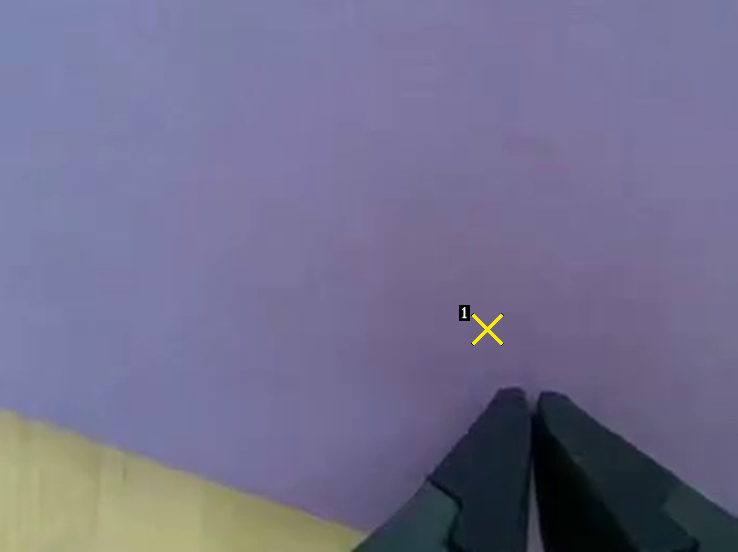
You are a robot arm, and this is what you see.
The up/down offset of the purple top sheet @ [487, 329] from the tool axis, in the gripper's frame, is 17 mm up.
